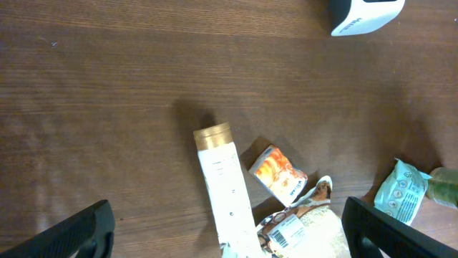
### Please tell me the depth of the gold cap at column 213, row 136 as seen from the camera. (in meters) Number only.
0.282

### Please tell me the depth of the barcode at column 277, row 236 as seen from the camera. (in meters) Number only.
0.321

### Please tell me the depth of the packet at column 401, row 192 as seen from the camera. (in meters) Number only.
0.374

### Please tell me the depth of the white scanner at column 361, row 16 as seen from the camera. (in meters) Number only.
0.317

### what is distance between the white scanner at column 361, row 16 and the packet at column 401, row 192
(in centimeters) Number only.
28.1

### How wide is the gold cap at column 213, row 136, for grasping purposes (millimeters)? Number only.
26

